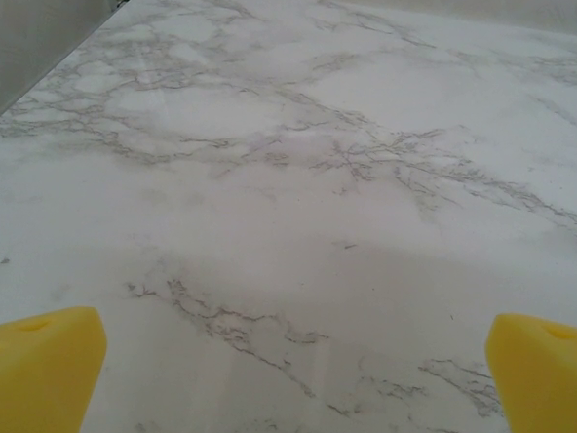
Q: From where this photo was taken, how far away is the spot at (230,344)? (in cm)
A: 16.7
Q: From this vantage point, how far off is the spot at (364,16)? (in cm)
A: 35.1
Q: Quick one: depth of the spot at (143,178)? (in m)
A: 0.223
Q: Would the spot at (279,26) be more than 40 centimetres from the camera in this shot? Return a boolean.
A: false
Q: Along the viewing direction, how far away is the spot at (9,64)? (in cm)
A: 30.8
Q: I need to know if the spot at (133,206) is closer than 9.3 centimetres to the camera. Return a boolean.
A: false
